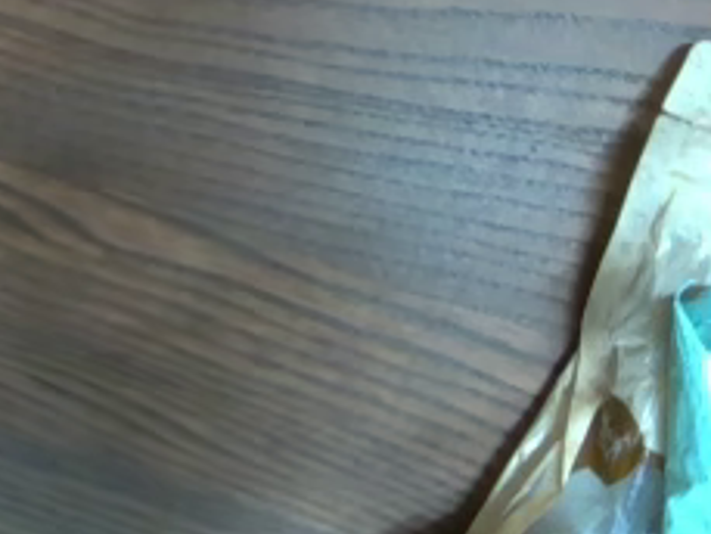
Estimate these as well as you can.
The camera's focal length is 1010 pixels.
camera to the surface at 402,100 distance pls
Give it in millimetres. 287 millimetres or so.
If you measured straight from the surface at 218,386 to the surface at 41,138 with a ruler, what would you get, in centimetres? My estimate is 8.7 centimetres.
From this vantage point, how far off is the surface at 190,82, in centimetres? Close to 28.1 centimetres.
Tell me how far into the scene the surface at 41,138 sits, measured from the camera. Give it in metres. It's about 0.279 metres away.
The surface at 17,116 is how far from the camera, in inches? Roughly 10.9 inches.
